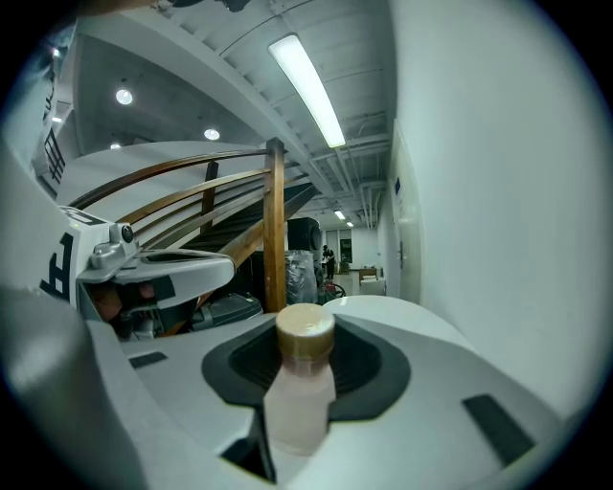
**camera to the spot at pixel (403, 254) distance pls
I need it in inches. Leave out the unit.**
47.9

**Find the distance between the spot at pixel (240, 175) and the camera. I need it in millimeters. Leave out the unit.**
812

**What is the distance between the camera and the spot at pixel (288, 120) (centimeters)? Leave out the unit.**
106.9

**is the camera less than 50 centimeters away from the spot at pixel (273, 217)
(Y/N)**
N.

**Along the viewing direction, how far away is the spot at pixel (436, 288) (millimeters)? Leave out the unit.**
520

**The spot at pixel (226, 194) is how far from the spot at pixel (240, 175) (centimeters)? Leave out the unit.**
121.1

